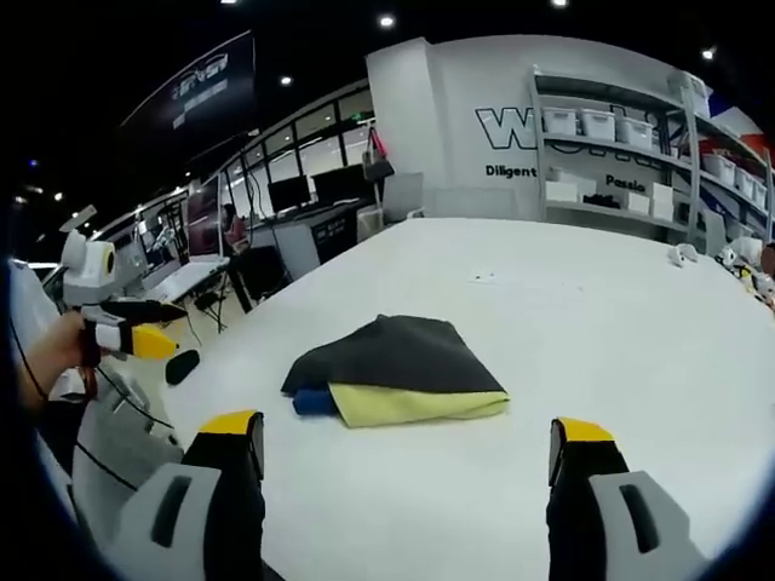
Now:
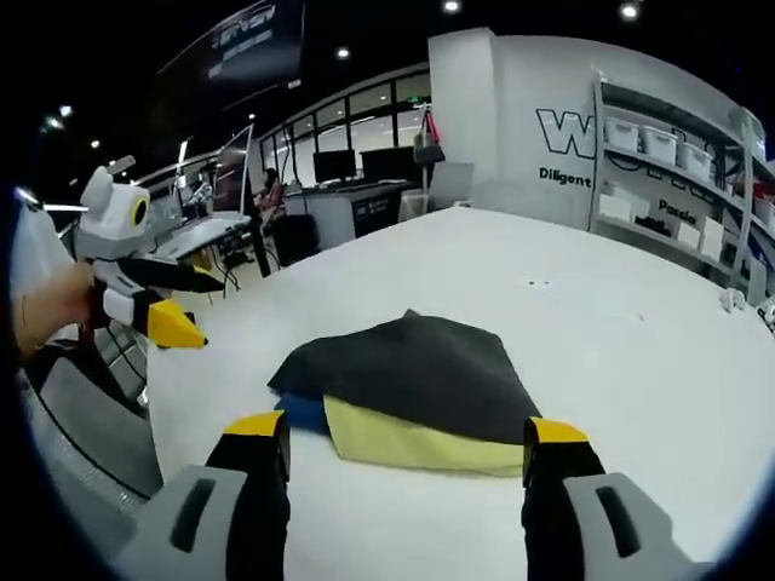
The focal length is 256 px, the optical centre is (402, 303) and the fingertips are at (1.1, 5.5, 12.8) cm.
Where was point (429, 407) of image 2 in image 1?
[409, 377]
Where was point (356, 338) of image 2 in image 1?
[343, 341]
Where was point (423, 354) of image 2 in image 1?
[396, 343]
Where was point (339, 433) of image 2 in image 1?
[346, 410]
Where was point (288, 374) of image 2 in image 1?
[296, 378]
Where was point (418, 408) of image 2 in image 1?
[401, 379]
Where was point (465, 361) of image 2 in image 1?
[426, 342]
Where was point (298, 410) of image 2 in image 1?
[310, 401]
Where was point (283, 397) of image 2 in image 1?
[296, 396]
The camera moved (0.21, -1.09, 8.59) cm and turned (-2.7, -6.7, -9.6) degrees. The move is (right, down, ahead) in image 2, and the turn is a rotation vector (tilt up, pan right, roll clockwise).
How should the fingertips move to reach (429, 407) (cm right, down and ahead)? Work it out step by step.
In image 1: (409, 377)
Lens distortion: too large to triangulate
Estimated depth ≈ 18.1 cm
Right of the camera ≈ 2.1 cm
Down from the camera ≈ 7.9 cm
Offset = (right, down, depth) − fingertips = (2.1, 7.9, 18.1) − (1.1, 5.5, 12.8) = (1.0, 2.4, 5.3) cm
Between the fingers? no
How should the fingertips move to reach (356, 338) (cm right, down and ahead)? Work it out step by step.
In image 1: (343, 341)
Lens distortion: small
Without the rotation = (343, 341) rotated by (2.7, 6.7, 9.6) degrees = (370, 321)
Parallax in y = 321 − 338 = -17 px
Pixels from centre = 321 − 303 = 18 px
Depth = (focal length × move down − pixels from centre × move ahead) ÷ parallax = (256 × (-1.09) − 18 × 8.59) ÷ (-17) = (-279.04 − 154.62) ÷ (-17) = -433.66 ÷ (-17) = 25.5 cm
Right of the camera = (x − centre x) × depth ÷ focal length = (356 − 402) × 25.5 ÷ 256 = -4.6 cm
Down from the camera = (y − centre y) × depth ÷ focal length = (338 − 303) × 25.5 ÷ 256 = 3.5 cm
Offset = (right, down, depth) − fingertips = (-4.6, 3.5, 25.5) − (1.1, 5.5, 12.8) = (-5.7, -2.0, 12.7) cm
Between the fingers? no
